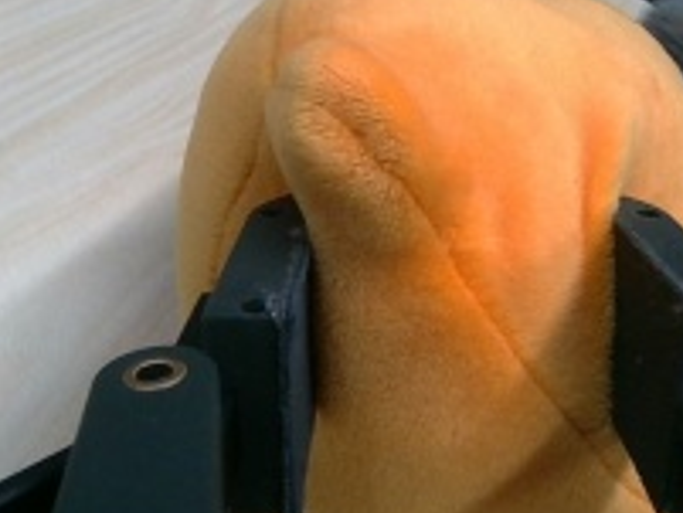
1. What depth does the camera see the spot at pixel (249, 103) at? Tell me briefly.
Approximately 10.0 cm.
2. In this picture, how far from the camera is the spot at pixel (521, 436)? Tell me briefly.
Looks like 9.1 cm.
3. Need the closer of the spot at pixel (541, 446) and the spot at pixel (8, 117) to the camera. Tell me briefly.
Looks like the spot at pixel (541, 446).
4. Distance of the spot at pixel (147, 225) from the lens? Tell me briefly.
I'd say 20.6 cm.
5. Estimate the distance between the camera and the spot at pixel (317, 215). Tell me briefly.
Its depth is about 8.8 cm.
